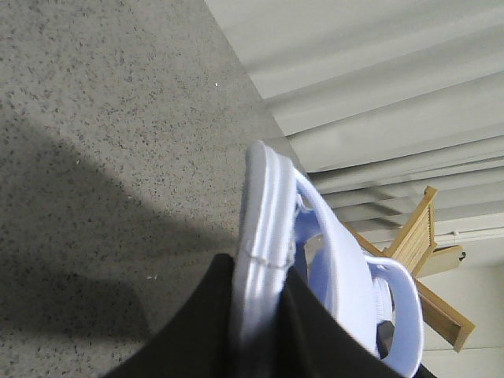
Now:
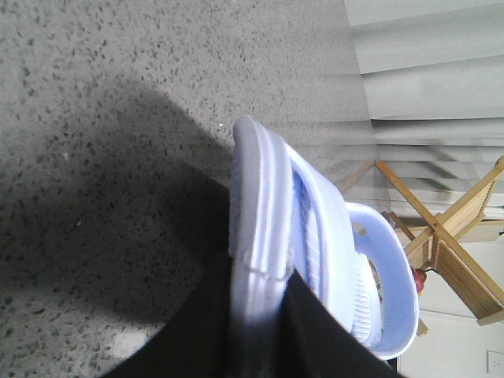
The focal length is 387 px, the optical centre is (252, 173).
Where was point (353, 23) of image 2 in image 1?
[266, 96]
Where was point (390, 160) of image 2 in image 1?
[337, 207]
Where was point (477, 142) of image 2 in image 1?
[406, 178]
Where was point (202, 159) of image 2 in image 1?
[115, 227]
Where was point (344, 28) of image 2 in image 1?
[256, 102]
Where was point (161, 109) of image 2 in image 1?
[69, 193]
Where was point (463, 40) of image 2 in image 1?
[358, 97]
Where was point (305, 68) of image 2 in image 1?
[216, 140]
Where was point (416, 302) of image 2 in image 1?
hidden
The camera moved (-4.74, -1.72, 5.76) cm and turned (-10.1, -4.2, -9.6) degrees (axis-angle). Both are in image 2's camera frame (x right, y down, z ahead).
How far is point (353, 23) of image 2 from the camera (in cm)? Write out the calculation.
Same point in image 1: (266, 96)
Lens distortion: small
Without the rotation = (266, 96) rotated by (10.1, 4.2, 9.6) degrees = (315, 27)
Shift in x = 315 − 353 = -38 px
Pixels from centre = 315 − 252 = 63 px
Depth = (focal length × move right − pixels from centre × move ahead) ÷ shift = (387 × (-4.74) − 63 × 5.76) ÷ (-38) = (-1834.38 − 362.88) ÷ (-38) = -2197.26 ÷ (-38) = 57.8 cm
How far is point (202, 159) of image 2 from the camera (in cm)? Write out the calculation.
Same point in image 1: (115, 227)
Lens distortion: small
Without the rotation = (115, 227) rotated by (10.1, 4.2, 9.6) degrees = (145, 138)
Shift in x = 145 − 202 = -57 px
Pixels from centre = 145 − 252 = -107 px
Depth = (focal length × move right − pixels from centre × move ahead) ÷ shift = (387 × (-4.74) − (-107) × 5.76) ÷ (-57) = (-1834.38 − (-616.32)) ÷ (-57) = -1218.06 ÷ (-57) = 21.4 cm
